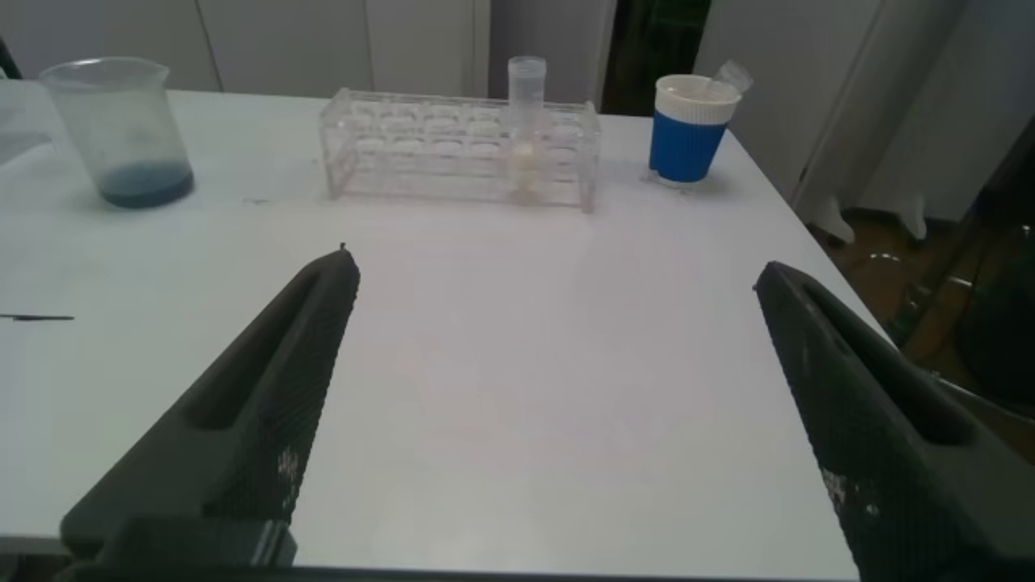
A gripper closing on the blue-and-white paper cup at [696, 105] needs an opening of about 6.4 cm.
The range from the camera to the blue-and-white paper cup at [696, 105] is 46.1 cm.
At full length, the blue-and-white paper cup at [696, 105] measures close to 10.2 cm.
